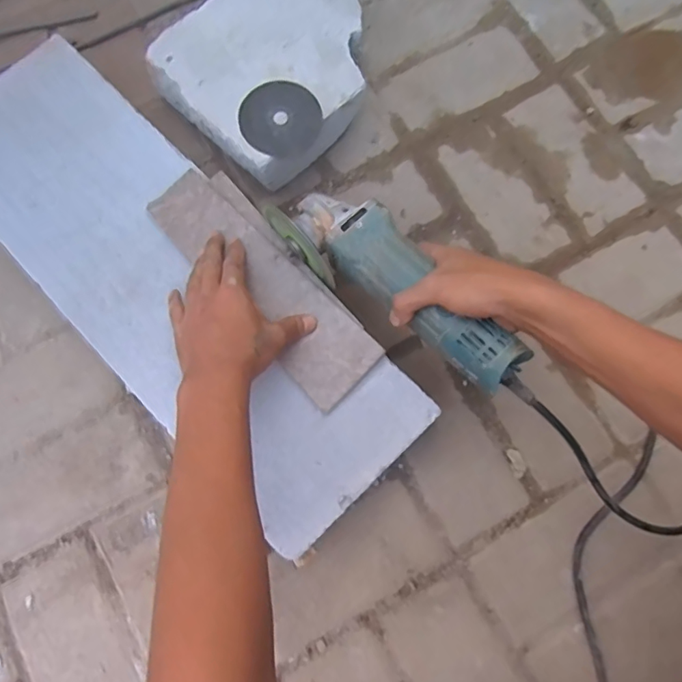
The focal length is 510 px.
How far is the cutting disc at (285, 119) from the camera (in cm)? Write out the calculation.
Opposite edges: (237, 118), (323, 118)
Physical span: about 9.4 cm
Span in pixels = 323 - 237 = 86 px
Depth = focal length * physical span / span in pixels = 510 * 9.4 / 86 = 55.7 cm
